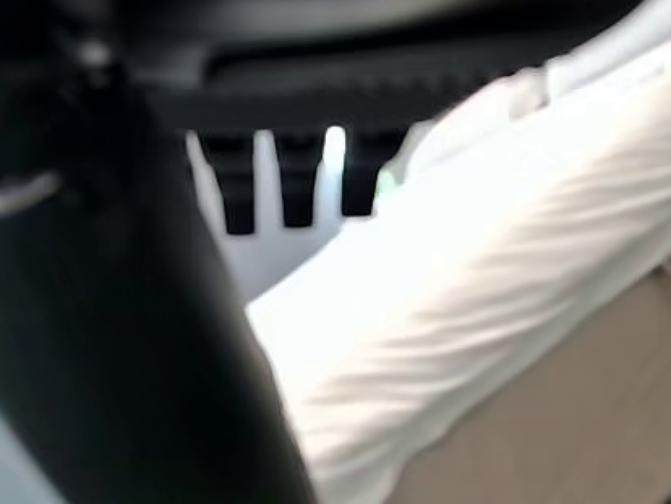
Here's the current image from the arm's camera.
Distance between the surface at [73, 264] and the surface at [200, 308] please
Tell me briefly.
I'd say 0.018 m.
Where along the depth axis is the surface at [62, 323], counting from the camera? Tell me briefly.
That's 0.062 m.
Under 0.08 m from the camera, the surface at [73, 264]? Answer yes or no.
yes
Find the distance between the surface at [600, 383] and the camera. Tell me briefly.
I'd estimate 0.626 m.
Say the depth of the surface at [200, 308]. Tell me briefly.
It's roughly 0.070 m from the lens.
